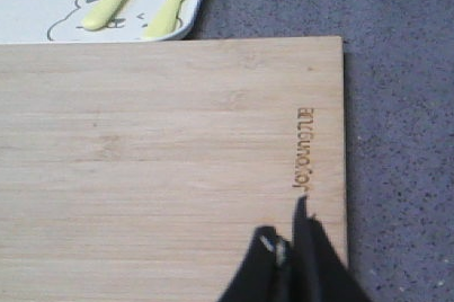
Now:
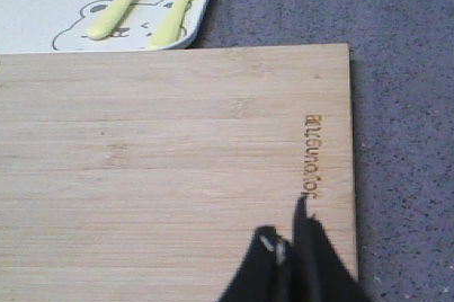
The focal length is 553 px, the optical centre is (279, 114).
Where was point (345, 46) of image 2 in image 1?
[338, 39]
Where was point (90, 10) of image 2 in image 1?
[85, 1]
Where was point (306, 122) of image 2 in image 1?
[299, 115]
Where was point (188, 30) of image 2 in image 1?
[184, 22]
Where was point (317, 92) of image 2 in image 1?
[312, 85]
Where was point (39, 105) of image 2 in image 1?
[32, 96]
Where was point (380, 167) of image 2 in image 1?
[374, 160]
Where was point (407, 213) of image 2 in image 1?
[402, 206]
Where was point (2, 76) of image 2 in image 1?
out of view
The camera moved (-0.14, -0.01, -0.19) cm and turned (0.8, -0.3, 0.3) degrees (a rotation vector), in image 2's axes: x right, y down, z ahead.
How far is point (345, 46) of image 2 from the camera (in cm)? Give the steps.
In image 1: (338, 39)
Lens distortion: small
Corrected for the turn = (338, 39) rotated by (-0.8, 0.3, -0.3) degrees = (340, 46)
Disparity in x = 340 - 345 = -5 px, too small to triangulate
Estimated depth ≈ 41.0 cm
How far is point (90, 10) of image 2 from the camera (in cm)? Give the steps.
In image 1: (85, 1)
Lens distortion: small
Corrected for the turn = (85, 1) rotated by (-0.8, 0.3, -0.3) degrees = (88, 10)
Disparity in x = 88 - 90 = -2 px, too small to triangulate
Estimated depth ≈ 51.8 cm
